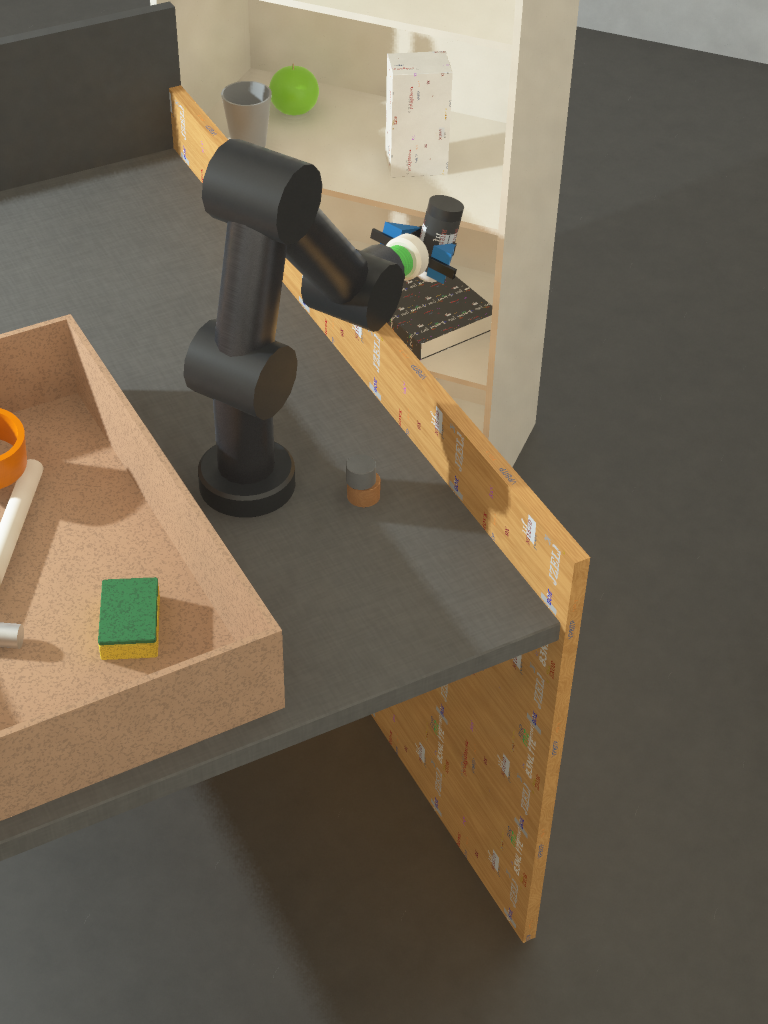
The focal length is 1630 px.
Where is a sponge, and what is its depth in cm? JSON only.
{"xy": [129, 618], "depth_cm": 176.9}
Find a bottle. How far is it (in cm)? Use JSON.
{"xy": [440, 224], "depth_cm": 214.9}
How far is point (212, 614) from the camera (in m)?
1.817
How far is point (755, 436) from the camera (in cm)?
304.3
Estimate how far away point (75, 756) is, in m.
1.608
